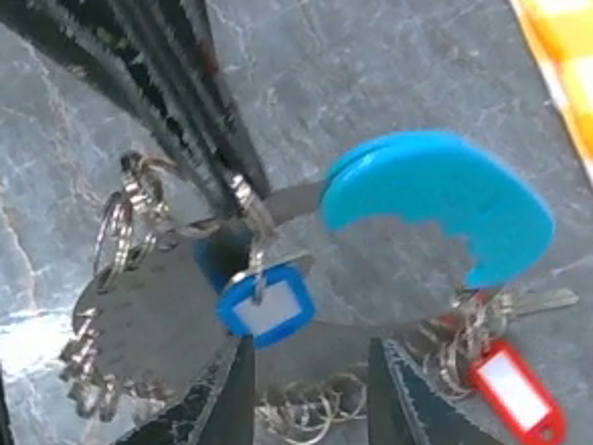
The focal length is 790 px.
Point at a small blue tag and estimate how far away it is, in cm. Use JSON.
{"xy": [274, 316], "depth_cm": 18.5}
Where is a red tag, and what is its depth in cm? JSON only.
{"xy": [502, 377], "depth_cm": 29.9}
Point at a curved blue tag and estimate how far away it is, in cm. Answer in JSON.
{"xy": [421, 174], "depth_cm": 18.3}
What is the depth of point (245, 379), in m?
0.127
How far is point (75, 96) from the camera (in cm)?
33.9
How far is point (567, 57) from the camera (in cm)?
35.4
